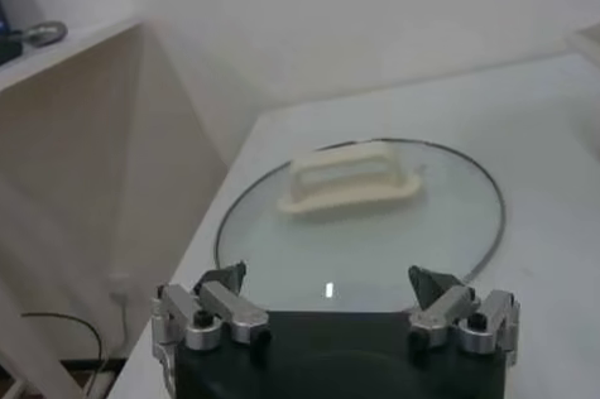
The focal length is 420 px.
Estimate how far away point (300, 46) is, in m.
0.678
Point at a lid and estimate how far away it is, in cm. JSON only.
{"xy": [329, 229], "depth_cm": 39.9}
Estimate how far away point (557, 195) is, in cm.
36.0
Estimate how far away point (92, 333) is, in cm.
116.7
